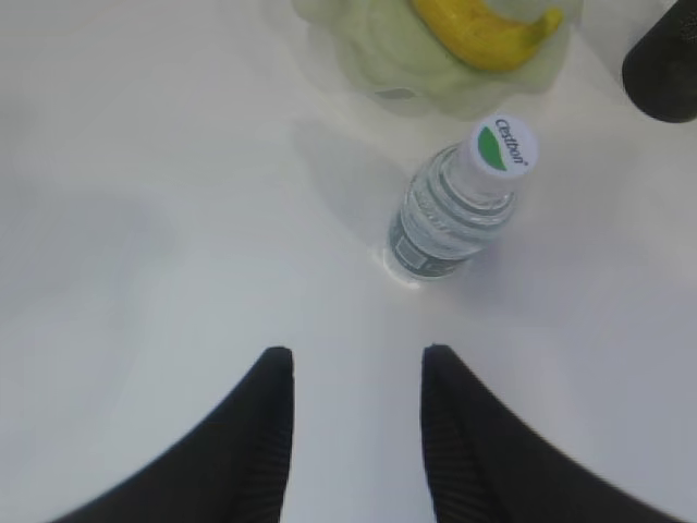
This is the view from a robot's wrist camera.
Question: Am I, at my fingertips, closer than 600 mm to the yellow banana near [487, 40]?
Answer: Yep

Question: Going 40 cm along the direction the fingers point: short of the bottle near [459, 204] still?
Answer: Nope

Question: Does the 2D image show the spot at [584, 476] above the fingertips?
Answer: Nope

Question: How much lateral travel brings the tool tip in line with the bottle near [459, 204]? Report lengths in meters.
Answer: Right 0.052 m

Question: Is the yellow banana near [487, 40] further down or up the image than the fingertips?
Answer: Up

